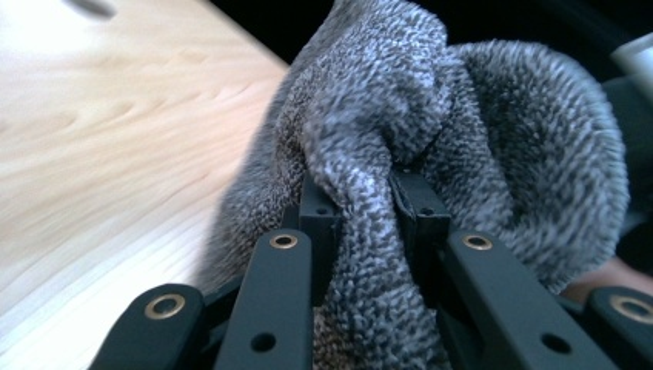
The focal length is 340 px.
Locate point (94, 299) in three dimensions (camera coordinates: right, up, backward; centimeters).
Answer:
(-11.7, -5.8, -16.7)

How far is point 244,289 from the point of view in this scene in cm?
6.0

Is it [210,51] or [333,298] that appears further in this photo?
[210,51]

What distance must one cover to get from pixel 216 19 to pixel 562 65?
57.3cm

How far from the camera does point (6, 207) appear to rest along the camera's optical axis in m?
0.175

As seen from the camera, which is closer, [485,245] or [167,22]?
[485,245]

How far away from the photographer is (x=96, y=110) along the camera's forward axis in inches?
10.18

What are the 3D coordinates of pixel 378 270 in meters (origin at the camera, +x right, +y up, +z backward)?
(0.013, -0.021, -0.082)

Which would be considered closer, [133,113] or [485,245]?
[485,245]

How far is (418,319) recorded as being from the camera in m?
0.079

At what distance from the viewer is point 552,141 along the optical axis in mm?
87

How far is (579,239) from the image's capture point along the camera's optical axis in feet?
0.276

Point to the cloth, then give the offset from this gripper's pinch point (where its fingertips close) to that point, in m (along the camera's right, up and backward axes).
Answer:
(478, 116), offset (0.035, 0.028, 0.016)

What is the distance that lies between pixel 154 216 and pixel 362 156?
0.179 metres

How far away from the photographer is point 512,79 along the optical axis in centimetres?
9.4

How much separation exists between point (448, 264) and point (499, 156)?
0.140 ft

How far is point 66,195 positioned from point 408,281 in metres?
0.210

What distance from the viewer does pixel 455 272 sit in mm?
69
